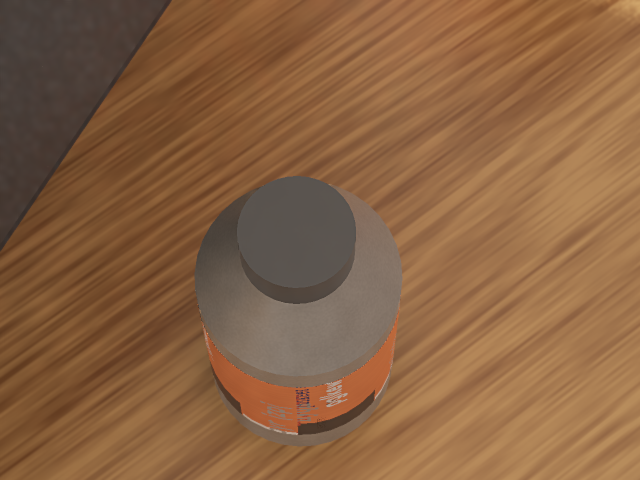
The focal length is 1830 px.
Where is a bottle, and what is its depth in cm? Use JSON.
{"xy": [299, 309], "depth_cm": 47.0}
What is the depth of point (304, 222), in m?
0.461
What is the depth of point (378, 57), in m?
0.603
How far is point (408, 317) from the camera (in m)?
0.572
